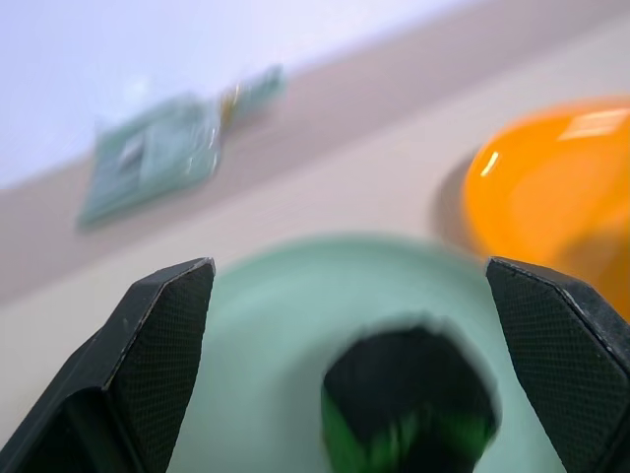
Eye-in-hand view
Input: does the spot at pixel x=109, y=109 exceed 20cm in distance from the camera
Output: yes
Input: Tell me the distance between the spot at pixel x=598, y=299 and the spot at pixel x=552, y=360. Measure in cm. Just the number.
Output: 1.4
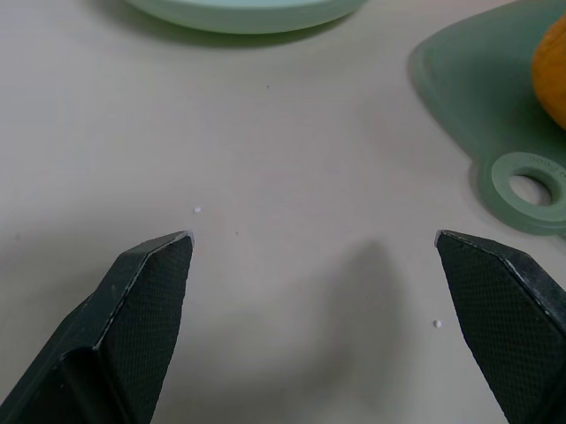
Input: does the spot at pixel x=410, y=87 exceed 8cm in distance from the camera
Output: yes
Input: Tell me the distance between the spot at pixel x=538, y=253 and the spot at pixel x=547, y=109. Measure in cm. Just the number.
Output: 6.7
